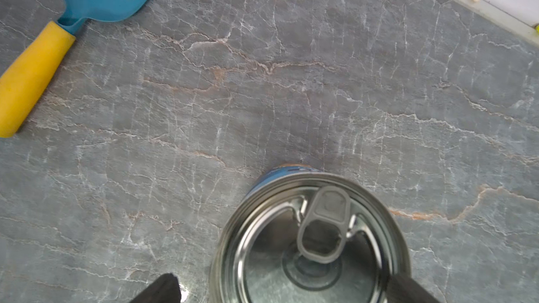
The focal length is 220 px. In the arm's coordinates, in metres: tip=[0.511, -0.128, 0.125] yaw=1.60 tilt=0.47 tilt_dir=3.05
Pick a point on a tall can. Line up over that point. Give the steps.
Tall can: at (313, 249)
Spot straight below the gripper: (280, 284)
Error right in the picture: about 0.014 m
Error up in the picture: about 0.014 m
Picture right, in the arm's axes = (cos(yaw), sin(yaw)) = (cos(1.60), sin(1.60)) = (-0.029, 1.000)
Picture up, in the arm's axes = (-sin(yaw), cos(yaw)) = (-1.000, -0.029)
Move = error right * picture right + error up * picture up = 0.014 * (-0.029, 1.000) + 0.014 * (-1.000, -0.029) = (-0.014, 0.014) m
New position = tip + move = (0.511, -0.128) + (-0.014, 0.014) = (0.497, -0.114) m
Length of the move = sqrt((-0.014)^2 + 0.014^2) = 0.01980 m
Lined up already (within 0.02 m)? 0.01980 < 0.02, so yes
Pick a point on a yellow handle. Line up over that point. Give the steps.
Yellow handle: at (19, 90)
Spot straight below the gripper: (280, 284)
Error right in the picture: about -0.208 m
Error up in the picture: about 0.105 m
Picture right, in the arm's axes = (cos(yaw), sin(yaw)) = (cos(1.60), sin(1.60)) = (-0.029, 1.000)
Picture up, in the arm's axes = (-sin(yaw), cos(yaw)) = (-1.000, -0.029)
Move = error right * picture right + error up * picture up = -0.208 * (-0.029, 1.000) + 0.105 * (-1.000, -0.029) = (-0.099, -0.211) m
New position = tip + move = (0.511, -0.128) + (-0.099, -0.211) = (0.412, -0.339) m
Length of the move = sqrt((-0.099)^2 + (-0.211)^2) = 0.233 m
Lined up already (within 0.02 m)? 0.233 >= 0.02, so no
